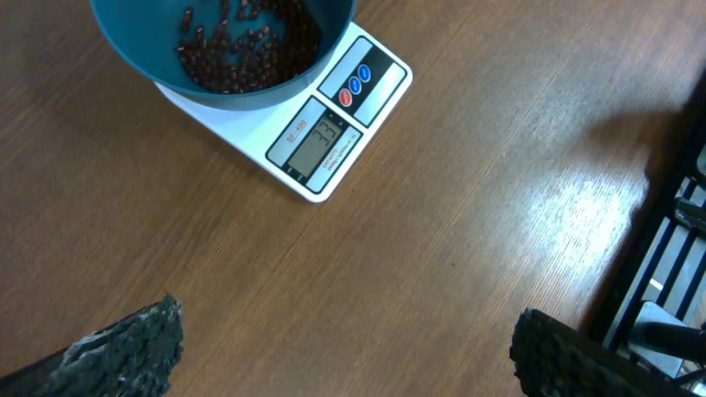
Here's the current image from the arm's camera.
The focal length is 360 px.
Question: How far ahead along the tool axis is the scale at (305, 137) from the TCP? Tell me briefly.
Answer: About 0.223 m, forward only.

Question: The scale is on the left or the right of the end effector? Tell me briefly.
Answer: Confirmed: left.

